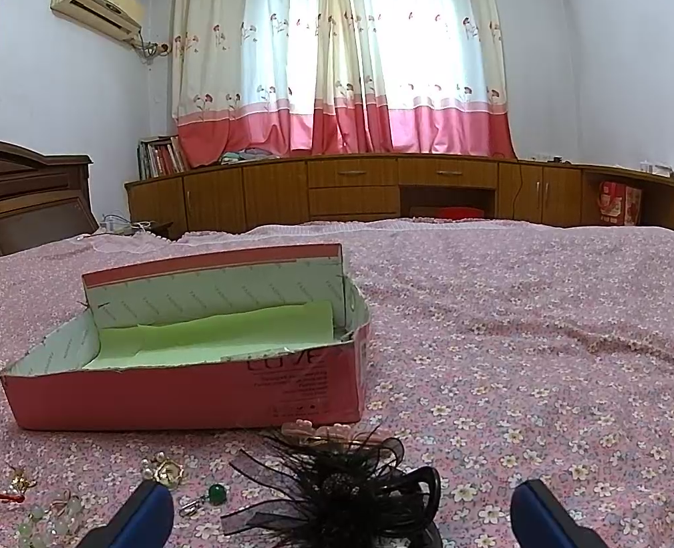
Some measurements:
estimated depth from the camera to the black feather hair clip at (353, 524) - 13 cm
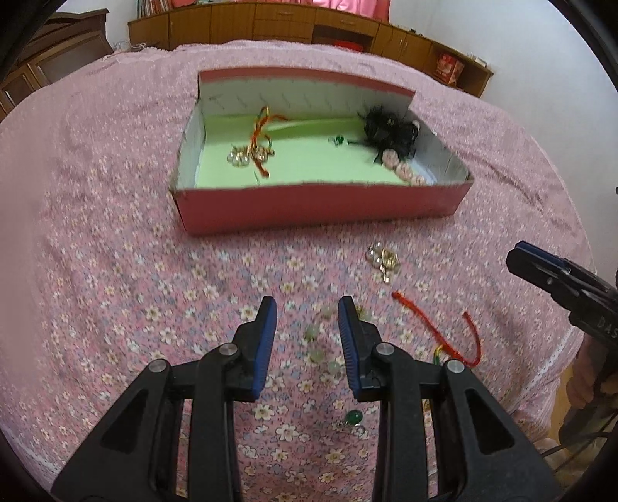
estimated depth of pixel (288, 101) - 24 cm
